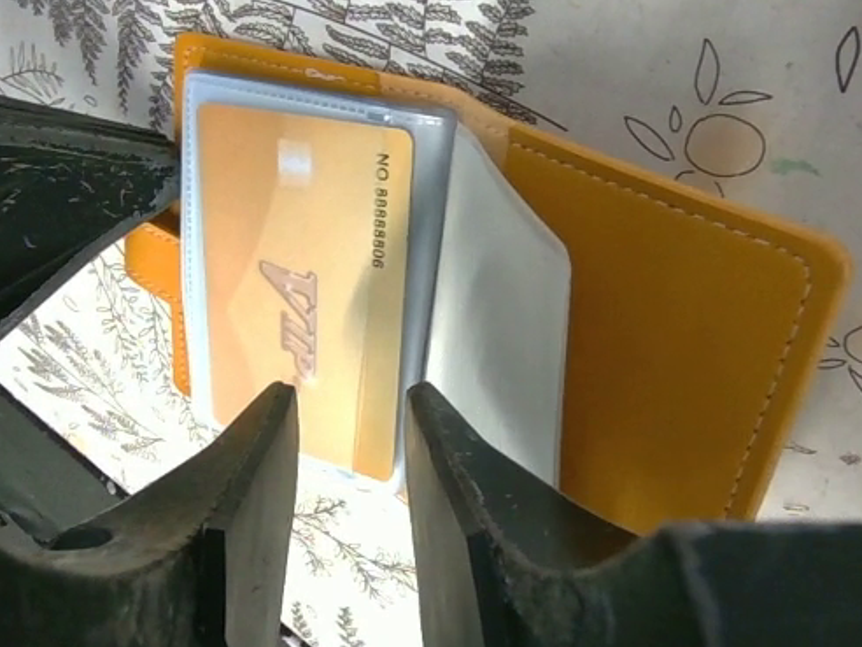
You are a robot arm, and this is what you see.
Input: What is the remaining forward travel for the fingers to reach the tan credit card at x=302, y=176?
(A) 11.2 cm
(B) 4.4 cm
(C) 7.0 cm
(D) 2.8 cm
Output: (B) 4.4 cm
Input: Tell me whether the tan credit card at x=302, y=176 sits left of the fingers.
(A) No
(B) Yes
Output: (B) Yes
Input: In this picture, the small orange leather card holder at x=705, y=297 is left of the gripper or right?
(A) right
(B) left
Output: (A) right
